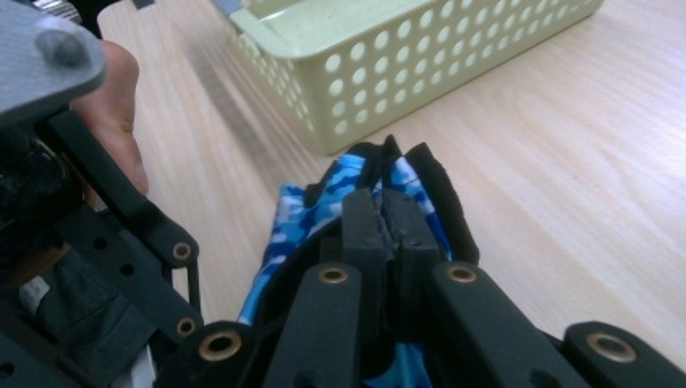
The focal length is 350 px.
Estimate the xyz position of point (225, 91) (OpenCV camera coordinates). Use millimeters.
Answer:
(-95, -84, 286)

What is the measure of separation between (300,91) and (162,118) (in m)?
0.141

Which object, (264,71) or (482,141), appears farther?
(264,71)

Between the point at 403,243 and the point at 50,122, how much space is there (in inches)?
3.65

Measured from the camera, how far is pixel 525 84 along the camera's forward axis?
9.95 inches

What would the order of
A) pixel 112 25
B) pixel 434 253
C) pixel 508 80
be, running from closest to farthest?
pixel 434 253
pixel 508 80
pixel 112 25

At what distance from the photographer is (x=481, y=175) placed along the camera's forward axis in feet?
0.703

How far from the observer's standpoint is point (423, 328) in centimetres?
7.7

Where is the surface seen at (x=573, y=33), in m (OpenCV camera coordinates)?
(0.184, -0.128, 0.278)

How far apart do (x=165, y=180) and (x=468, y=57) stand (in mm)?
221

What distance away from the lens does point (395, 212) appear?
0.292ft

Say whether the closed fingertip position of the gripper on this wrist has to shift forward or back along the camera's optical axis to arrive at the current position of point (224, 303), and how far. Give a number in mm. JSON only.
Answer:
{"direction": "forward", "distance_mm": 75}

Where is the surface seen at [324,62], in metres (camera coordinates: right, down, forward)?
(-0.009, -0.065, 0.174)

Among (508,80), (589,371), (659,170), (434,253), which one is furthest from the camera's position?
(508,80)

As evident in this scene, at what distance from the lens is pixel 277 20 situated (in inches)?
13.22

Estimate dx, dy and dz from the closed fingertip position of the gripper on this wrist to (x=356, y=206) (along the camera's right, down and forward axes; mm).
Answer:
(-5, -3, -19)

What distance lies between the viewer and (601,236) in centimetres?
18.5

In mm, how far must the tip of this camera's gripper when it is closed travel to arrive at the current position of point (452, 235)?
29

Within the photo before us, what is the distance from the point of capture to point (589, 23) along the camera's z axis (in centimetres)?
28.2

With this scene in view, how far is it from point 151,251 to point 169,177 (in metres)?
0.155

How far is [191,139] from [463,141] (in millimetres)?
193

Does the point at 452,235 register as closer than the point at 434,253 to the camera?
No

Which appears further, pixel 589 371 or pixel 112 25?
pixel 112 25

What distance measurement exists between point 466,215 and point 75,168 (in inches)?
7.04

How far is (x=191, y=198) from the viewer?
0.229 m

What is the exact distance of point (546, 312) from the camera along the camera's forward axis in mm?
167

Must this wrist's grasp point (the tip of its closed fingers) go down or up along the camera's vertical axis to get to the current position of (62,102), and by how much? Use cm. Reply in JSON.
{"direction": "up", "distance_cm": 3.1}
